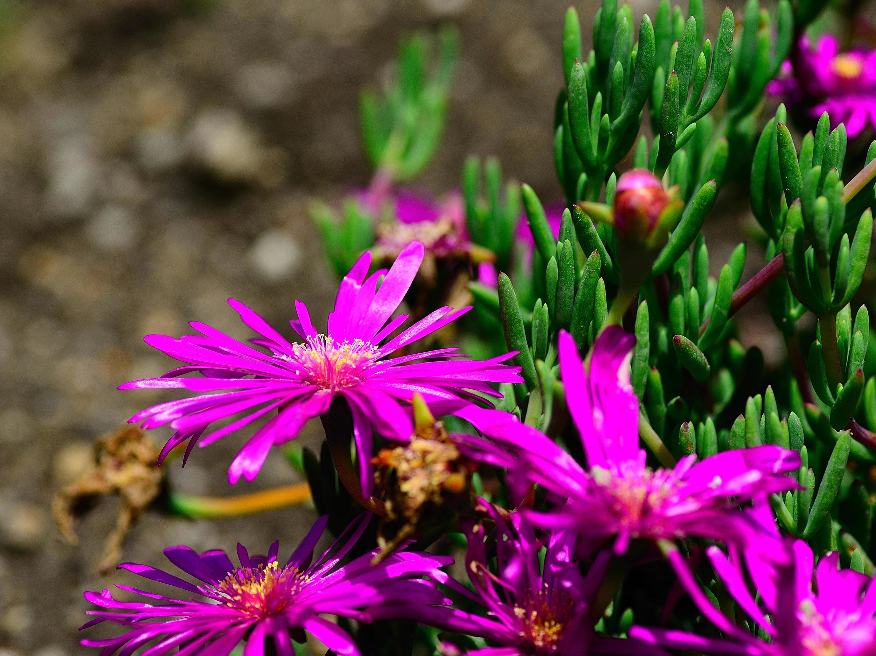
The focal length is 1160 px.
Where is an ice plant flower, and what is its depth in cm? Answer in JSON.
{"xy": [319, 370], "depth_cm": 13.8}
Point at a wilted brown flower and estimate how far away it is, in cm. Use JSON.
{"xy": [420, 480], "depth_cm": 12.3}
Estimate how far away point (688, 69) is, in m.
0.150
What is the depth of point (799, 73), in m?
0.179
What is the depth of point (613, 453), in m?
0.128
